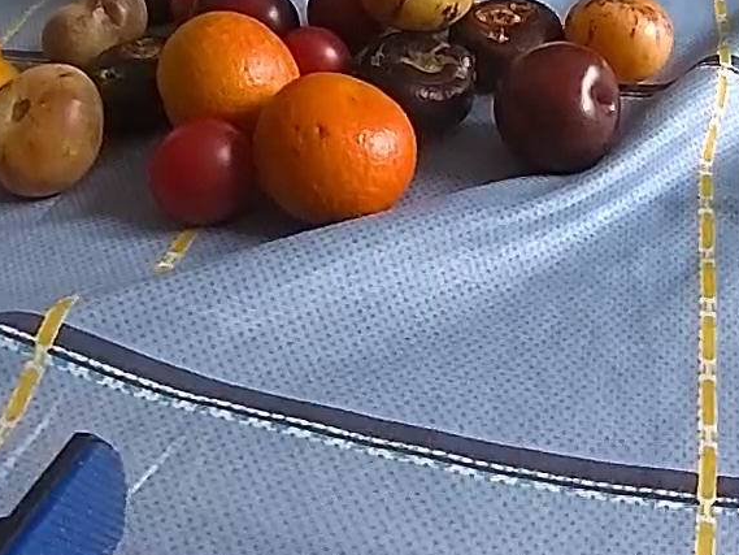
width of the orange at (x=333, y=151) in scene: 4.6 centimetres.
